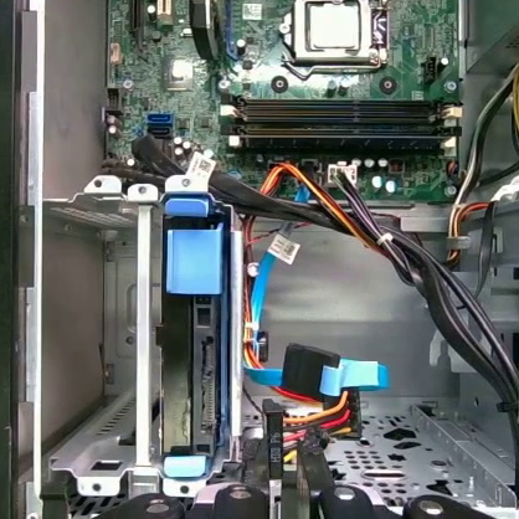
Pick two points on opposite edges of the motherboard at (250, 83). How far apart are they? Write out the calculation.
Real size ≈ 24.2 cm
Edges: (107, 83), (458, 83)
Apparent size = 458 - 107 = 351 px
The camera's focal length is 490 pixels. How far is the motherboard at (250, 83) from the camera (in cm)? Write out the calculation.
Distance = focal length × real size / apparent size = 490 × 24.2 / 351 = 33.8 cm
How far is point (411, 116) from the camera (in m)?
0.332
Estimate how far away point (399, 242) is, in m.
0.285
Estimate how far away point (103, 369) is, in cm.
34.3
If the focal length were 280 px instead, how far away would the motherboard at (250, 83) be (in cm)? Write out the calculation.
Distance = focal length × real size / apparent size = 280 × 24.2 / 351 = 19.3 cm
